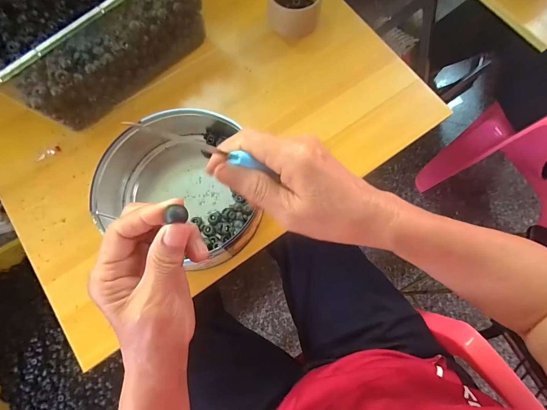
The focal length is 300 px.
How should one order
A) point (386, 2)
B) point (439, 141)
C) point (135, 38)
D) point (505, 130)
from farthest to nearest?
point (386, 2) > point (439, 141) > point (505, 130) > point (135, 38)

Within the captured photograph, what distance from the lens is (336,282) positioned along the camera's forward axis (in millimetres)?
494

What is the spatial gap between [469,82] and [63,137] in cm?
122.9

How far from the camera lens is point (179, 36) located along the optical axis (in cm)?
43.4

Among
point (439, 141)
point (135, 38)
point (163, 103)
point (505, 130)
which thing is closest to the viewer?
point (135, 38)

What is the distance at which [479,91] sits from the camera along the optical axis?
107.9 centimetres

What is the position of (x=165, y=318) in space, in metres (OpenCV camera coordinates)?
(-0.075, 0.079, 0.212)

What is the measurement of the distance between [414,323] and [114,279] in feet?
1.47

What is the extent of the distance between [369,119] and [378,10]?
966 millimetres

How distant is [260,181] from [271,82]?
298 mm

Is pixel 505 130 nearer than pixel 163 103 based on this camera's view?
No

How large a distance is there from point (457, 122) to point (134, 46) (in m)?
1.07

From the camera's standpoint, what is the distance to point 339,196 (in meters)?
0.21

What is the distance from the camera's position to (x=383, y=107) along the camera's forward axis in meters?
0.45

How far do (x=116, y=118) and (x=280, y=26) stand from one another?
0.29 m

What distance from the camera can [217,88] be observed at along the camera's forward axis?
1.539 feet

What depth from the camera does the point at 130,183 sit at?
16.43 inches

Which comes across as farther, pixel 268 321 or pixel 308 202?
pixel 268 321

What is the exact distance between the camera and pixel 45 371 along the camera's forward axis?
64.5 cm

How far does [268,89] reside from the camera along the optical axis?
1.521 ft

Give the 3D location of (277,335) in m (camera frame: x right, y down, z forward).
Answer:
(0.010, 0.370, 0.867)

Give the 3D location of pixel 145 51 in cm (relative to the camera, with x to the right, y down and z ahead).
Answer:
(-17.5, -21.0, 41.6)

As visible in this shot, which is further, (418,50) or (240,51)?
(418,50)
